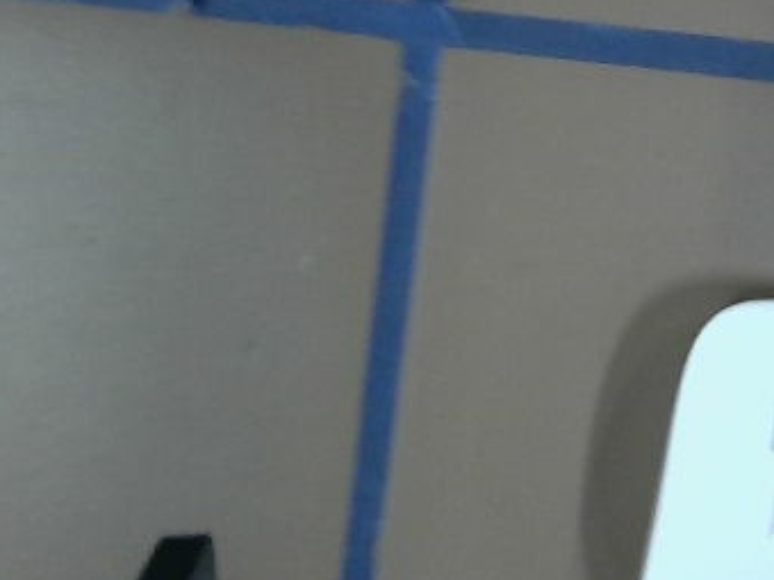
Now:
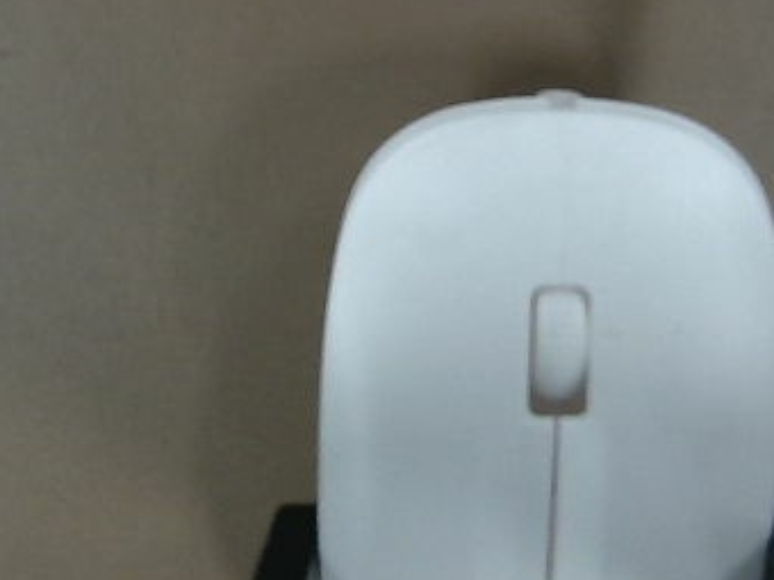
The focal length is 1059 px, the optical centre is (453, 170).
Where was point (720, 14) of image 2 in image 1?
out of view
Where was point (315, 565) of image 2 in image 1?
on the gripper
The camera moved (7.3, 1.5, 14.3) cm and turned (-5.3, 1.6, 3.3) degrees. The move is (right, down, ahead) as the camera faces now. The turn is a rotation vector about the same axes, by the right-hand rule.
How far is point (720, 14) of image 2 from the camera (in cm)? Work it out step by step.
In image 1: out of view, so can't triangulate
Depth by eye ≈ 14.6 cm
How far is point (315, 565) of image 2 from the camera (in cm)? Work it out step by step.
In image 1: it moves with the camera, so can't triangulate
Depth by eye ≈ 13.8 cm
